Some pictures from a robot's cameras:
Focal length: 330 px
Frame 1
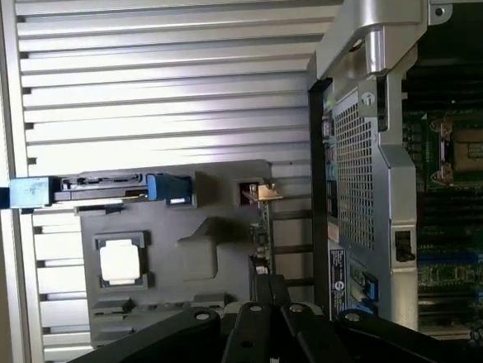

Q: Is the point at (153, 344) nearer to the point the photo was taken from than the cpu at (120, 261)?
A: yep
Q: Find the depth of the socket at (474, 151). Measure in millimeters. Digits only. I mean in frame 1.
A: 350
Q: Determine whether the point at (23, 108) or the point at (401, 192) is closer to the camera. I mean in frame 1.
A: point at (401, 192)
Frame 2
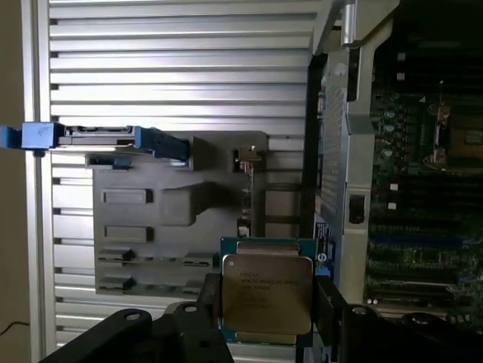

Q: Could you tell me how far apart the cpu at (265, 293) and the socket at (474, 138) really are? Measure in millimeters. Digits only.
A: 334
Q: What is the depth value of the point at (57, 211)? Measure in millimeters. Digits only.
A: 418
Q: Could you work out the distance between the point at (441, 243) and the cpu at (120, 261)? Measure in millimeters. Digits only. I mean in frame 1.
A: 349
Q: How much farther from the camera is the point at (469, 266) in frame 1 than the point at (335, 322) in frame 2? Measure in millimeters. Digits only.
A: 243
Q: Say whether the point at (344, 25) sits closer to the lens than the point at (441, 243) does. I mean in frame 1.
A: yep
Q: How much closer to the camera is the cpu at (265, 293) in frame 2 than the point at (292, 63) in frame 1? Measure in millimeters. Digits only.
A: 221
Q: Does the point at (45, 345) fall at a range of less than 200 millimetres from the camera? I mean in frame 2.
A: nope
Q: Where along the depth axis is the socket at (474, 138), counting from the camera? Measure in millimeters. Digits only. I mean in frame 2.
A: 350
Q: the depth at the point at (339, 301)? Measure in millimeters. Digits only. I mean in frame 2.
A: 119
